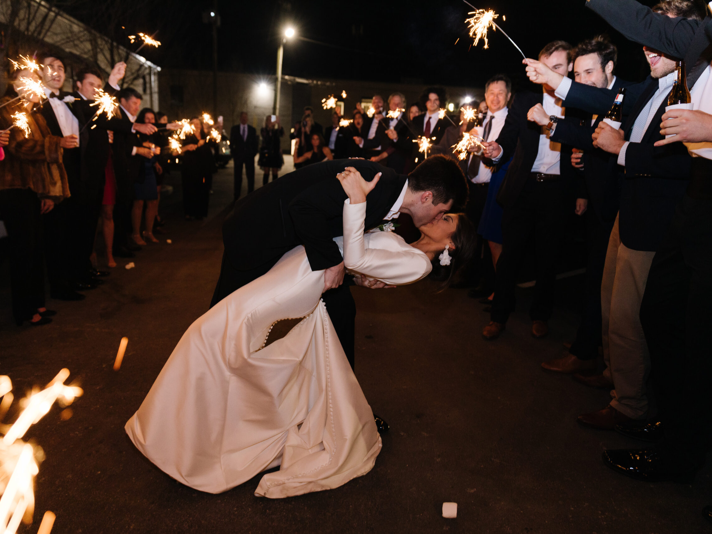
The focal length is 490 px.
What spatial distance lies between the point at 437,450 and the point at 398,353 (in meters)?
1.34

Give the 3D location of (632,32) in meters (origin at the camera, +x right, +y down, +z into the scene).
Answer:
(1.49, -1.26, 2.66)

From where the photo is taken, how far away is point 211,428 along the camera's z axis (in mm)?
2499

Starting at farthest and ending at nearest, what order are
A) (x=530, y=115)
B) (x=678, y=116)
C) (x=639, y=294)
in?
(x=530, y=115)
(x=639, y=294)
(x=678, y=116)

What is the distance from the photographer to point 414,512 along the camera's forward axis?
2.54 metres

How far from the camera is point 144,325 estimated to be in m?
4.58

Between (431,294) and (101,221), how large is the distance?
5663mm

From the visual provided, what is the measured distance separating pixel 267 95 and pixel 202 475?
45840mm

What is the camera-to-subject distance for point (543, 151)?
15.6 ft

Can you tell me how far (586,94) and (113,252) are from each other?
6435 millimetres

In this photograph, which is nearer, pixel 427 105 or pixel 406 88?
pixel 427 105

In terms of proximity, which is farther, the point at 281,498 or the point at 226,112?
the point at 226,112

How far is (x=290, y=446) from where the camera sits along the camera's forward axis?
8.91ft

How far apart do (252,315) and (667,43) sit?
2618 millimetres

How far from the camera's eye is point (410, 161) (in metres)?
8.48

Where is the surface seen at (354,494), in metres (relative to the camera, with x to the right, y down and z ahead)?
(-0.01, 1.23, 2.63)

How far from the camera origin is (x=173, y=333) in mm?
4450

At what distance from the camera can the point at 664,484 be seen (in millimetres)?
2887

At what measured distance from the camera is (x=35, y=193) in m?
4.31

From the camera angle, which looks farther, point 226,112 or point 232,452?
point 226,112

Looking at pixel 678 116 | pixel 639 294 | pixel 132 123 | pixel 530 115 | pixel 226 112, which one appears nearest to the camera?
pixel 678 116

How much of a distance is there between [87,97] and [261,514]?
16.4 ft

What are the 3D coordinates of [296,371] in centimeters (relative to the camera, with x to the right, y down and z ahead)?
(-32, 57, 263)
